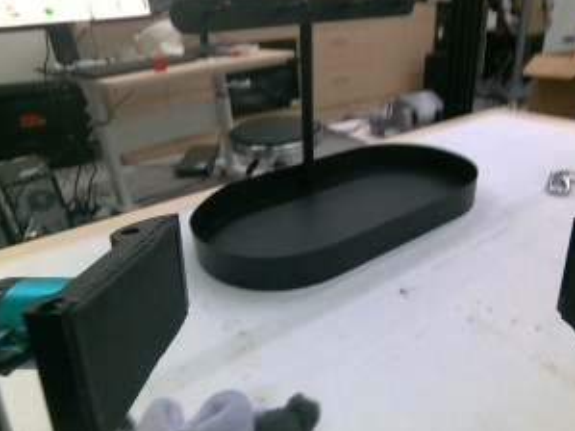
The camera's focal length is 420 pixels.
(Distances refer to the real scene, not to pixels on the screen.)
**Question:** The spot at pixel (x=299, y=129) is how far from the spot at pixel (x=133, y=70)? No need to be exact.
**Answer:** 61cm

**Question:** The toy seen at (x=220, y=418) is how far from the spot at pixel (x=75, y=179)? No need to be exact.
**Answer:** 260cm

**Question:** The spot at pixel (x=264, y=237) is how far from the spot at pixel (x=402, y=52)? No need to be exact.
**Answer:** 332cm

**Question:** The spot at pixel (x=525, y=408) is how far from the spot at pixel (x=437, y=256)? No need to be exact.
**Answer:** 14cm

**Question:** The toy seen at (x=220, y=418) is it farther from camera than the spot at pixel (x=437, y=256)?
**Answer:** no

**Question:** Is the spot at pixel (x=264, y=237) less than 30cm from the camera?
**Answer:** no

